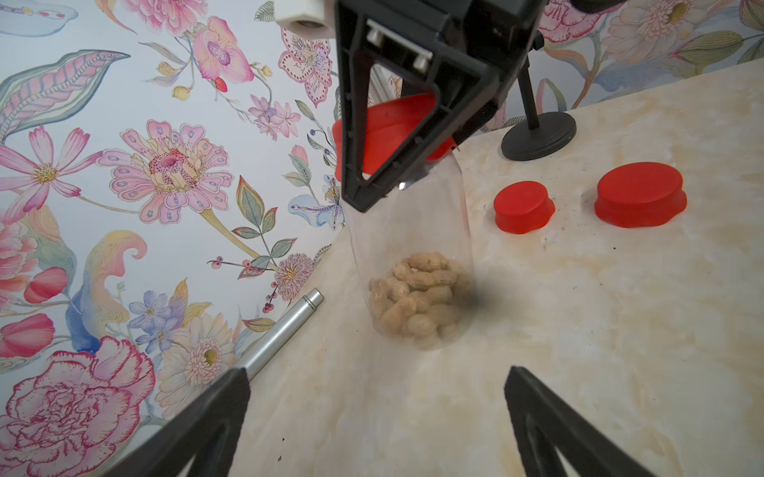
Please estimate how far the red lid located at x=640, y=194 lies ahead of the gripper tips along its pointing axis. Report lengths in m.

0.198 meters more.

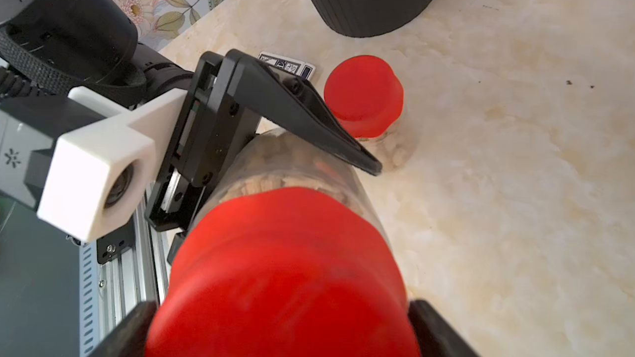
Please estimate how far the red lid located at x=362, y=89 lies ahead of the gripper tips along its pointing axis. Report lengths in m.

0.223 meters more.

